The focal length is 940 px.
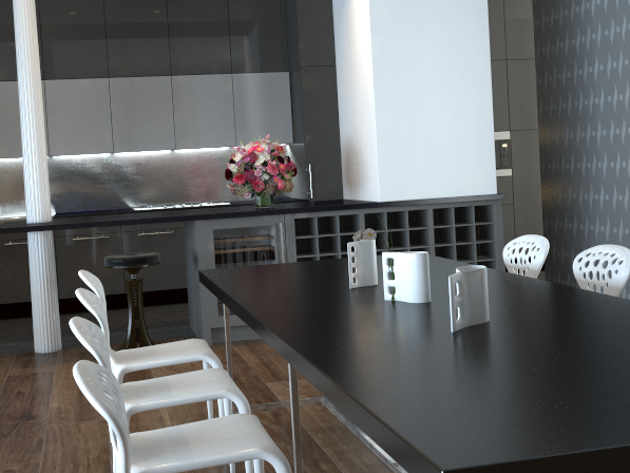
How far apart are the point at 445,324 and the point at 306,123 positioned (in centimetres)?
633

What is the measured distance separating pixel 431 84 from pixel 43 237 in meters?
3.03

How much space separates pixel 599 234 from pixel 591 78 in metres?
1.23

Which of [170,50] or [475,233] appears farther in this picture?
[170,50]

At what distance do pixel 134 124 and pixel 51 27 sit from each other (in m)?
1.18

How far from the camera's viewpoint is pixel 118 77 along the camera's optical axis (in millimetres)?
8987

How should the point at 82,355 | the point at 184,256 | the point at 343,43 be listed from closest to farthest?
1. the point at 82,355
2. the point at 343,43
3. the point at 184,256

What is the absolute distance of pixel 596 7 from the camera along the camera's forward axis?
7.16m

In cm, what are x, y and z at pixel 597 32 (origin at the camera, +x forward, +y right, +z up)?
(717, 218, 157)

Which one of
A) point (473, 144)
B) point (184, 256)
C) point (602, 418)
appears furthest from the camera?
point (184, 256)

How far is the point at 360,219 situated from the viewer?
689 centimetres

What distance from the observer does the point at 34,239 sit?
6697 mm

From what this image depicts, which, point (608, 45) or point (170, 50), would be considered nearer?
point (608, 45)

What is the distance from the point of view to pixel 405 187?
22.7 ft

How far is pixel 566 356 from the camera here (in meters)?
2.32

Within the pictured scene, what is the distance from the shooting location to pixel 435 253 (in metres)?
7.36

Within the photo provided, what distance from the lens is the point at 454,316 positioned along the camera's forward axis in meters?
2.72

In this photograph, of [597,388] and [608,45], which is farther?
[608,45]

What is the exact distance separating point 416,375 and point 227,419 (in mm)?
956

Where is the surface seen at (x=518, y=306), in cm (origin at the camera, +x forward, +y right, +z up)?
(311, 67, -23)

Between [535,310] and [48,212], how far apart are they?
4.58 m

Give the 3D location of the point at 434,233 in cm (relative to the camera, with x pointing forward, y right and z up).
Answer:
(735, 94, 2)

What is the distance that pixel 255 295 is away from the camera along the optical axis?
3.75m
